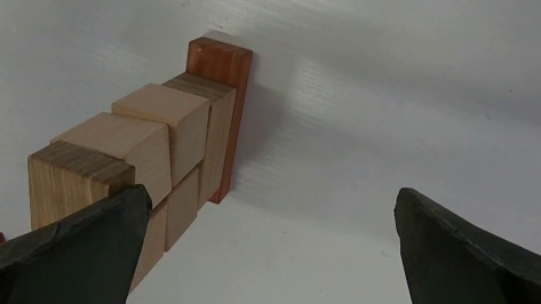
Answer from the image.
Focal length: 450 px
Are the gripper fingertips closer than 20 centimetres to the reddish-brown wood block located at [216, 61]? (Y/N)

Y

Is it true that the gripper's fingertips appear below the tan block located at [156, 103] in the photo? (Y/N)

Y

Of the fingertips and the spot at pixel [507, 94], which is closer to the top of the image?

The spot at pixel [507, 94]

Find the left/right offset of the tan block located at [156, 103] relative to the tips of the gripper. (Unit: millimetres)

48 millimetres to the left

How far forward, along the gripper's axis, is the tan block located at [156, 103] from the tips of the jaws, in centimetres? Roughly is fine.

Approximately 5 centimetres

